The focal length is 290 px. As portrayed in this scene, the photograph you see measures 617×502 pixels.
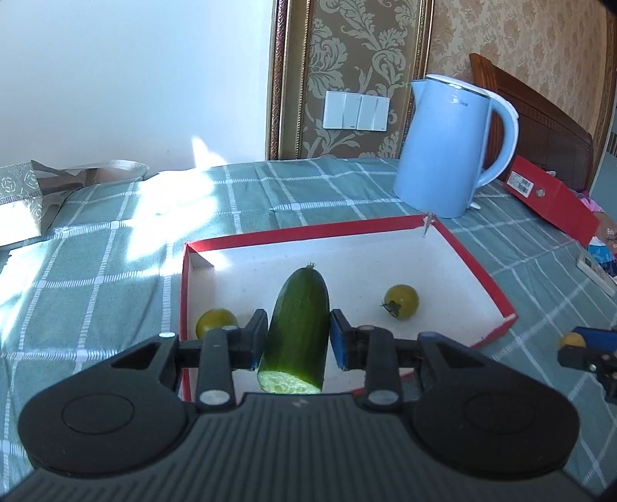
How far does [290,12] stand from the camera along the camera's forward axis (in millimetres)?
429

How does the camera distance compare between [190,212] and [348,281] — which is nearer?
[348,281]

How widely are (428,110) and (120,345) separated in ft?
1.680

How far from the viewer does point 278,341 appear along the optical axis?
124 millimetres

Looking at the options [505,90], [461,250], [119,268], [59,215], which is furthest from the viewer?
[505,90]

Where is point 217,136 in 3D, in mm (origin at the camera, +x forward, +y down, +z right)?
(609, -248, -189)

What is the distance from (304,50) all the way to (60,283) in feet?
1.917

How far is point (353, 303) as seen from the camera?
278 mm

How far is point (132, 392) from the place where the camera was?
55mm

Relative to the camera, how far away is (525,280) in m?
0.327

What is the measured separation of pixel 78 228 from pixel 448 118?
1.935ft

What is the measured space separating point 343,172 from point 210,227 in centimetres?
29.1

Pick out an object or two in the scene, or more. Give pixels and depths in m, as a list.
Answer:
- blue kettle (447, 146): 0.398 m
- shallow red box (450, 277): 0.318 m

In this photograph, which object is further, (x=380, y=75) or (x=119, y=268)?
(x=380, y=75)

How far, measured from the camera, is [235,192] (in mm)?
450

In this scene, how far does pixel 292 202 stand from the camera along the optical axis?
1.404 ft

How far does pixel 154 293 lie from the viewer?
268mm

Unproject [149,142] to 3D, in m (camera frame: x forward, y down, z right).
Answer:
(0.566, -0.236, -0.344)
